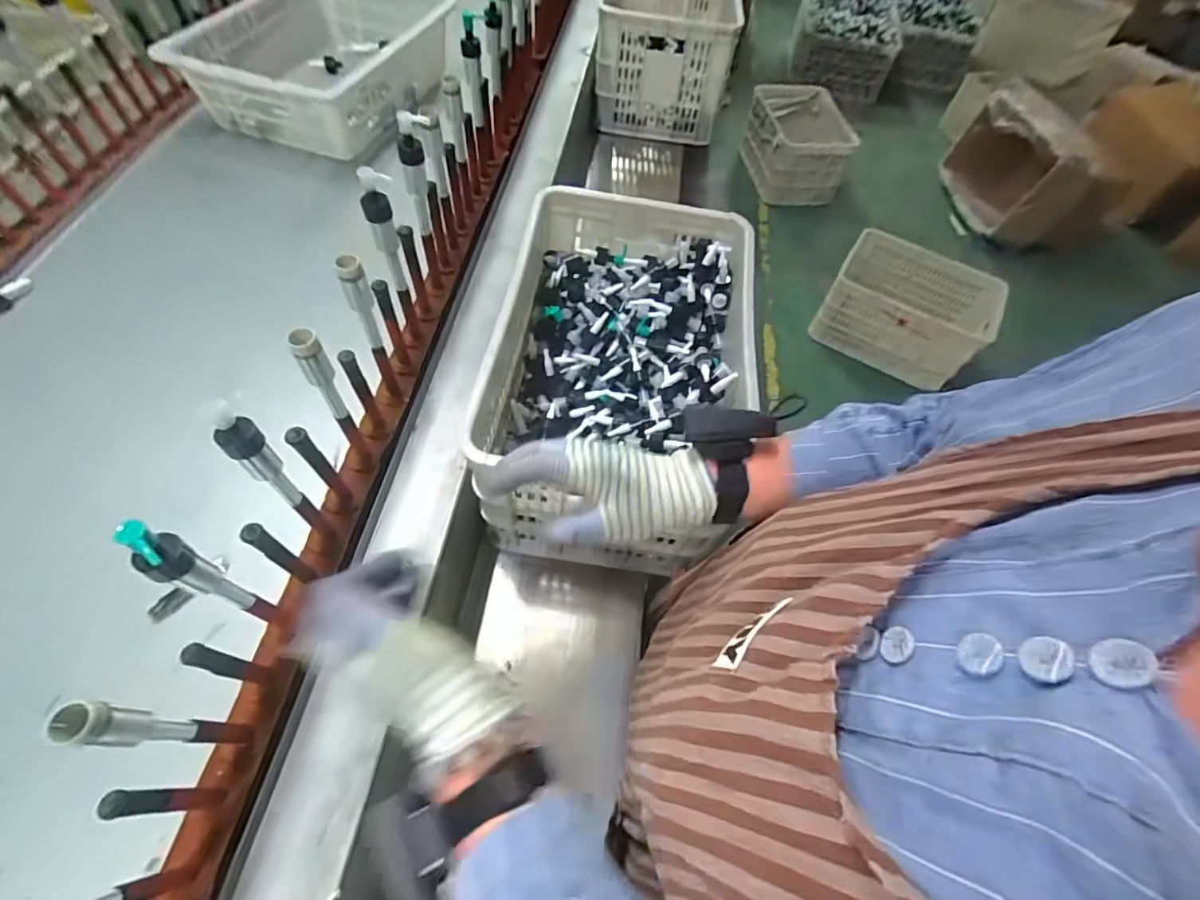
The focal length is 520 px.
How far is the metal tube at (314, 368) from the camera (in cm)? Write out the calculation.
Endpoints: (296, 328), (342, 419)
Physical size ≈ 10.4 cm
Apparent size = sqrt((342 - 296)^2 + (419 - 328)^2) = 102 px
Depth = focal length * physical size / apparent size = 520 * 10.4 / 102 = 53.0 cm
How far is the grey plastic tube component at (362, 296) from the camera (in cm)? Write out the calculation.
Endpoints: (343, 254), (380, 348)
Physical size ≈ 11.4 cm
Apparent size = sqrt((380 - 343)^2 + (348 - 254)^2) = 101 px
Depth = focal length * physical size / apparent size = 520 * 11.4 / 101 = 58.7 cm
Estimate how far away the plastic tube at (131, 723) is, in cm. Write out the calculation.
Endpoints: (46, 722), (199, 727)
Physical size ≈ 10.8 cm
Apparent size = sqrt((199 - 46)^2 + (727 - 722)^2) = 153 px
Depth = focal length * physical size / apparent size = 520 * 10.8 / 153 = 36.7 cm
